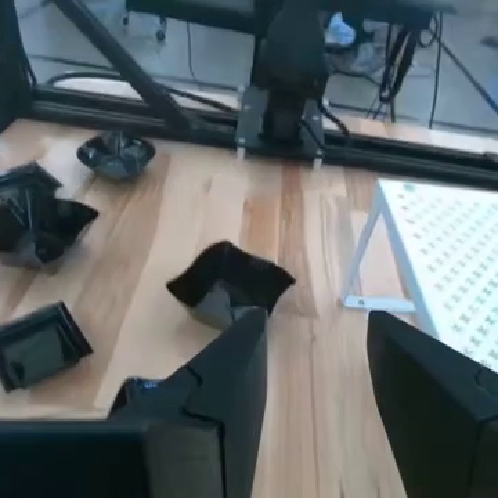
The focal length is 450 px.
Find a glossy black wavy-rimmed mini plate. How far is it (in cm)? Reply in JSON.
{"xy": [230, 282], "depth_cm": 41.0}
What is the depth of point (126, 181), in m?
0.538
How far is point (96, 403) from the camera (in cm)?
32.7
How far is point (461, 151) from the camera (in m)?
0.703
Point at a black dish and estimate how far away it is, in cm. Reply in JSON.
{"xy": [36, 345], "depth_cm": 34.9}
